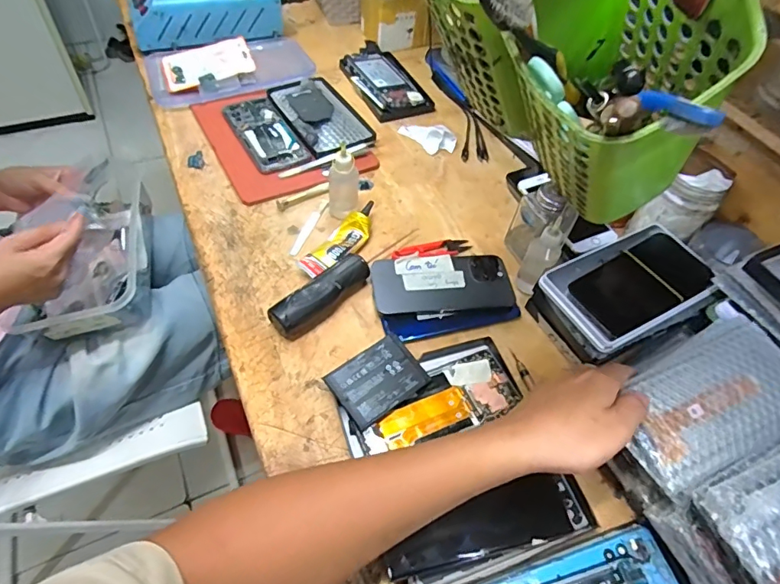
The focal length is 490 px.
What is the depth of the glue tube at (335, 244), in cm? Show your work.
Edges: (302, 270), (374, 203)
Physical size across the view ~ 11.9 cm
Size in pixels = sqrt((374 - 302)**2 + (270 - 203)**2) = 98 px
Depth = focal length * physical size / size in pixels = 490 * 11.9 / 98 = 59.5 cm
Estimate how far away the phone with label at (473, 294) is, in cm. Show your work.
Edges: (372, 288), (510, 281)
Physical size across the view ~ 16.1 cm
Size in pixels = sqrt((510 - 372)**2 + (288 - 281)**2) = 138 px
Depth = focal length * physical size / size in pixels = 490 * 16.1 / 138 = 57.2 cm
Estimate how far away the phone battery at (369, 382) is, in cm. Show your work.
Edges: (339, 405), (413, 356)
Physical size across the view ~ 8.7 cm
Size in pixels = sqrt((413 - 339)**2 + (405 - 356)**2) = 89 px
Depth = focal length * physical size / size in pixels = 490 * 8.7 / 89 = 47.9 cm
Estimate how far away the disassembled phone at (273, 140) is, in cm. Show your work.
Edges: (243, 101), (289, 168)
Physical size across the view ~ 11.9 cm
Size in pixels = sqrt((289 - 243)**2 + (168 - 101)**2) = 81 px
Depth = focal length * physical size / size in pixels = 490 * 11.9 / 81 = 72.0 cm
